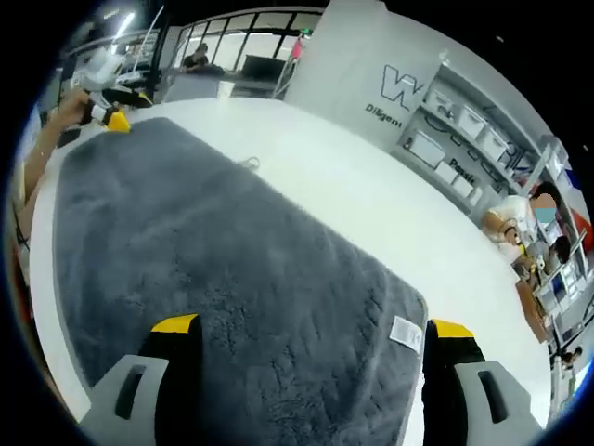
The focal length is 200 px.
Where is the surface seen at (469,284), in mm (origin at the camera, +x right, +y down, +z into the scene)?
(361, 118, 318)

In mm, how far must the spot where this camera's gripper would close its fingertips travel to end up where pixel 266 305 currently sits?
56

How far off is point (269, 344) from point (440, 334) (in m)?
0.121

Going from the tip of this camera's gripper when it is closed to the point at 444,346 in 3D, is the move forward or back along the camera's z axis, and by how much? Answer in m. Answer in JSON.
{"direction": "back", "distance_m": 0.061}

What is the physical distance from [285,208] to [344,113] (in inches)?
102.72

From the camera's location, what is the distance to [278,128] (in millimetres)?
527

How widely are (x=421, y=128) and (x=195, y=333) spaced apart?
2714mm

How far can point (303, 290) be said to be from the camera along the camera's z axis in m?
0.182

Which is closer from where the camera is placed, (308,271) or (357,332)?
(357,332)

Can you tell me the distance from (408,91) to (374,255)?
8.541 ft

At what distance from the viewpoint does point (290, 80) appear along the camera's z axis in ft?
6.875

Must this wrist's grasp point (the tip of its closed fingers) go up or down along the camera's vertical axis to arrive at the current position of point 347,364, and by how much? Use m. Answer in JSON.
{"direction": "down", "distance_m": 0.060}

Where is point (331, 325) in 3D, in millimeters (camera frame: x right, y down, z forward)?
(22, 86, 164)

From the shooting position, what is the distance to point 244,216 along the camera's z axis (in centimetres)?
22.3

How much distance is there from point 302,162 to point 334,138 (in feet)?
1.112

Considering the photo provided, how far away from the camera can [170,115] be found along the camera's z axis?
387 mm

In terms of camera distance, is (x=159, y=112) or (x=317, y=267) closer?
(x=317, y=267)

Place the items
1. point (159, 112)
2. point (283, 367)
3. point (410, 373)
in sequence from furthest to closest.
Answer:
point (159, 112), point (410, 373), point (283, 367)

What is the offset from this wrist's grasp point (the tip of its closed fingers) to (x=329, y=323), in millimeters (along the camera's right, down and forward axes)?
(8, 28, 37)

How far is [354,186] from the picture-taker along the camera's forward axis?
0.405 m

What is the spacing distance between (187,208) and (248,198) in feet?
0.268

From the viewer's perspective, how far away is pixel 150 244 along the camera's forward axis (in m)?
0.147

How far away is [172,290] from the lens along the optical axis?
5.15 inches

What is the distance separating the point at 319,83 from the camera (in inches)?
82.72

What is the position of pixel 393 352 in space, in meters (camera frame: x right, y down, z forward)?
(0.087, 0.123, 0.159)

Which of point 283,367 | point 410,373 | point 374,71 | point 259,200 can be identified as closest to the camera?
point 283,367

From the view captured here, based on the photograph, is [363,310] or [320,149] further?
[320,149]
